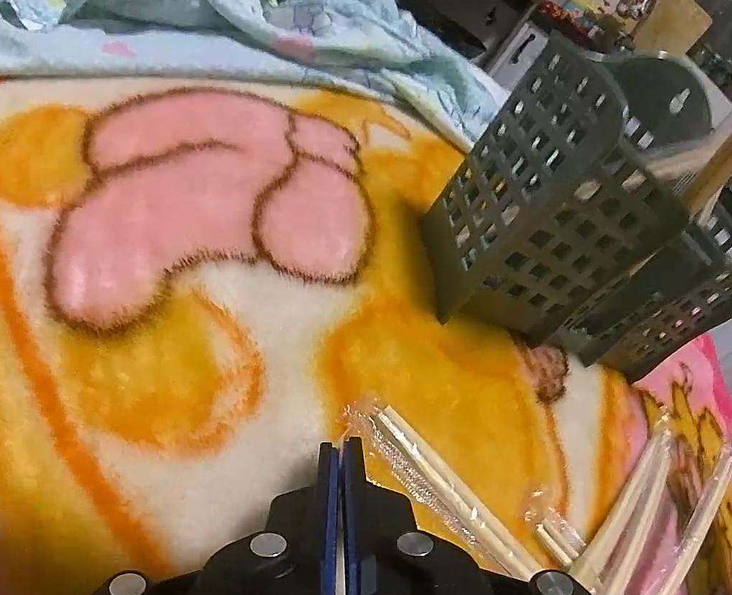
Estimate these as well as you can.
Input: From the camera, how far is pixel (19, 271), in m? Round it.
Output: It's roughly 0.11m from the lens.
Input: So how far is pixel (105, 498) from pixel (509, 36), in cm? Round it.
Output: Just about 154cm.
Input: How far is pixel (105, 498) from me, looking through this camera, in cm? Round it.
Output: It's 9cm away.
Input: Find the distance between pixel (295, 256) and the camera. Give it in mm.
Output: Close to 171mm.
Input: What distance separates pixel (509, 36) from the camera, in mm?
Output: That's 1218mm.
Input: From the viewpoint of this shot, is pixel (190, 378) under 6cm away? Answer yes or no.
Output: No
